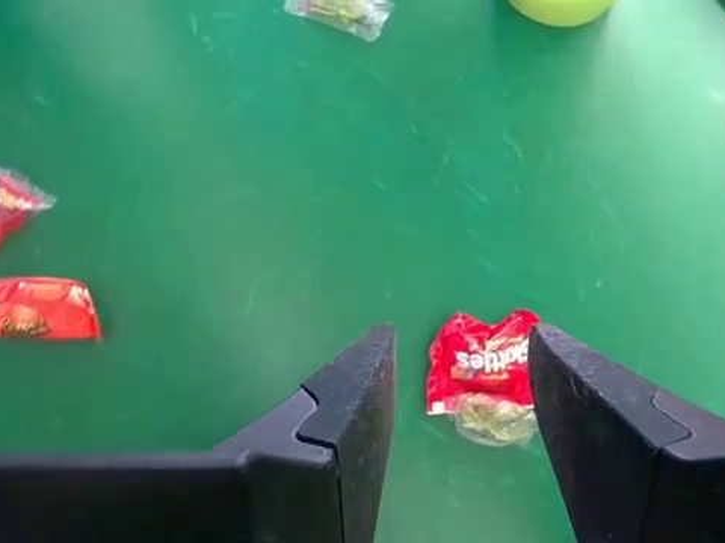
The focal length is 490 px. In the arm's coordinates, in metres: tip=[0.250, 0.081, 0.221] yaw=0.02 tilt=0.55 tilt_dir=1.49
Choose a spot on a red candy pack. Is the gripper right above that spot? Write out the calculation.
Red candy pack: at (479, 364)
Where the gripper would land: (419, 357)
Error right in the image ≈ 0.040 m
Error up in the image ≈ -0.004 m
Image right, in the arm's axes = (cos(yaw), sin(yaw)) = (cos(0.02), sin(0.02)) = (1.000, 0.020)
Image up, in the arm's axes = (-sin(yaw), cos(yaw)) = (-0.020, 1.000)
Move = error right * image right + error up * image up = 0.040 * (1.000, 0.020) + (-0.004) * (-0.020, 1.000) = (0.040, -0.003) m
Target = tip + move = (0.250, 0.081) + (0.040, -0.003) = (0.290, 0.078) m
Distance to move = sqrt(0.040^2 + (-0.003)^2) = 0.040 m
Lined up (within 0.02 m)? 0.040 >= 0.02, so no
